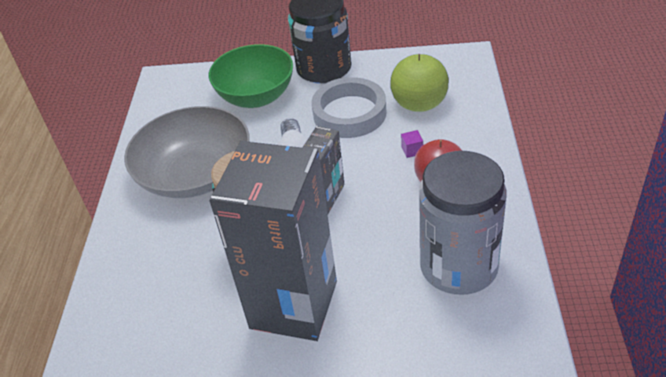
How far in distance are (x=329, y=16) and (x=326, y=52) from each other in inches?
2.04

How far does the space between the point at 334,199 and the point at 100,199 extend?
0.973 ft

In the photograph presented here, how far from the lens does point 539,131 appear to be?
75.56 inches

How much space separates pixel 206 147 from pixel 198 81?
157 millimetres

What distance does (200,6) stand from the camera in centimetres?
253.6

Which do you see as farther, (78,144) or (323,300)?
(78,144)

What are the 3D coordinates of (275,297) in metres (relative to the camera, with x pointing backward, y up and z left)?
(-0.691, -0.104, 0.055)

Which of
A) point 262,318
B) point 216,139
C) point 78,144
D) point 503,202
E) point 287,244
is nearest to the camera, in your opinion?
point 287,244

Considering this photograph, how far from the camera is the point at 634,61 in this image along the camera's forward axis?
2092 millimetres

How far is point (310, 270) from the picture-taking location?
669 millimetres

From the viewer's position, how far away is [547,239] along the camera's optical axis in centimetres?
165.8

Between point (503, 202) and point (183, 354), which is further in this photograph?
point (183, 354)

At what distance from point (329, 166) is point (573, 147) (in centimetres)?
122.2

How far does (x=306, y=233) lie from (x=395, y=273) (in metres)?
0.18

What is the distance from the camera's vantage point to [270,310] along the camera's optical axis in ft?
2.33

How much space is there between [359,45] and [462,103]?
1.35 meters

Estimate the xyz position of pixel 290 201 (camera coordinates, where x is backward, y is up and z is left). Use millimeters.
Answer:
(-600, -11, 36)

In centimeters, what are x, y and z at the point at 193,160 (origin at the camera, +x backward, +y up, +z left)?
(-93.6, 3.6, 18.1)

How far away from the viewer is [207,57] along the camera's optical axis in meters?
2.31

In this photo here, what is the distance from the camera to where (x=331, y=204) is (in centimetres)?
85.5

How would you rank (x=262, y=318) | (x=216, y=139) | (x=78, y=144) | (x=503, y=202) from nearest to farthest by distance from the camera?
(x=503, y=202), (x=262, y=318), (x=216, y=139), (x=78, y=144)

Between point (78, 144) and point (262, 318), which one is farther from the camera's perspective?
point (78, 144)

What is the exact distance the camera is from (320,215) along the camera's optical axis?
26.78 inches
